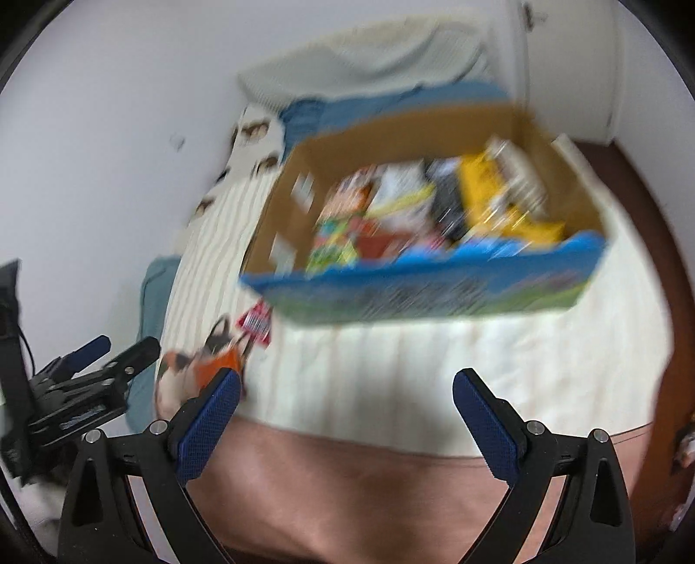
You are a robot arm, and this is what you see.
> How far away from the viewer does the spot at <170, 366> sit? (in cm) Answer in JSON.
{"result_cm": 37.8}
> How far into the scene is the box located at <426, 295>, counting from the camera? (in cm) Answer in JSON.
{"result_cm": 22.6}
> Give a pixel on a bed, and its distance along the optical axis in cm. Answer in JSON.
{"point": [434, 372], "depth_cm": 24.6}
